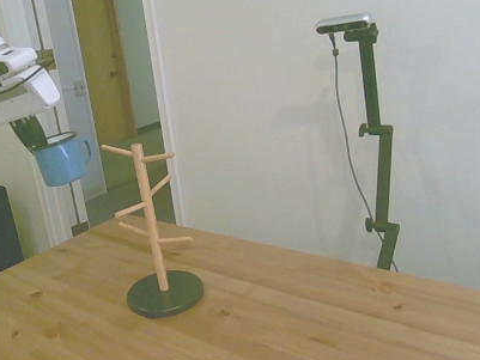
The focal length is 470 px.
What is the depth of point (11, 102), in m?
0.83
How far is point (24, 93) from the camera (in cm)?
80.4
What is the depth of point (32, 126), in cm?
86.1
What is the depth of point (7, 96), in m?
0.83
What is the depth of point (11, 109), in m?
0.84
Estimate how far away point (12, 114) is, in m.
0.84
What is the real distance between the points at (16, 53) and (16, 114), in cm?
11.0
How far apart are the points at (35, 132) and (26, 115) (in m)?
0.04
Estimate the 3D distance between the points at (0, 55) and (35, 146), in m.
0.17
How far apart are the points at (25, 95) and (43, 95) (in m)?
0.04
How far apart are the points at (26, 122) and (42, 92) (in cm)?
8.8
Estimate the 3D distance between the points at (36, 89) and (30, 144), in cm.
13.6
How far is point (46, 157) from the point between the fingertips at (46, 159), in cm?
1.3
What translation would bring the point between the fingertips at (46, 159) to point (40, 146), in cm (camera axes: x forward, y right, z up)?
-2.5, -0.3, 2.4
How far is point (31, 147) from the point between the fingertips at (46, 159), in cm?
3.6
